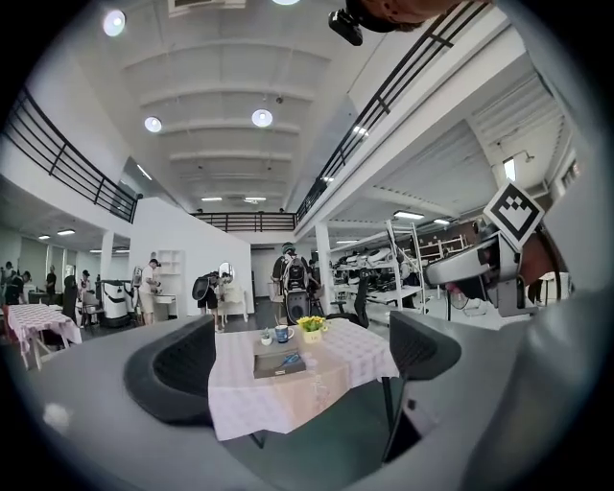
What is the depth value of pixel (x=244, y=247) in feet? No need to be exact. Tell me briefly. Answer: I'd estimate 13 feet.
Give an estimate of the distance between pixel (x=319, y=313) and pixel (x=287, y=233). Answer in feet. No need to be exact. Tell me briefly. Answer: Around 12 feet.
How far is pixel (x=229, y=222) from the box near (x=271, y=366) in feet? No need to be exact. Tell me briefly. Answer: Best guess: 19 feet.
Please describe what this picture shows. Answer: A fisheye view of a large, high-ceilinged indoor workspace shows a cloth-covered table in the foreground, with people, equipment and shelving in the background.
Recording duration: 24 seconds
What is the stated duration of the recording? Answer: 24 seconds
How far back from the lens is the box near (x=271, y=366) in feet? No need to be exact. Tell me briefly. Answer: Approximately 2 feet.
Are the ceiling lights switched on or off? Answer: Switched on
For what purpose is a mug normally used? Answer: Drinking beverages
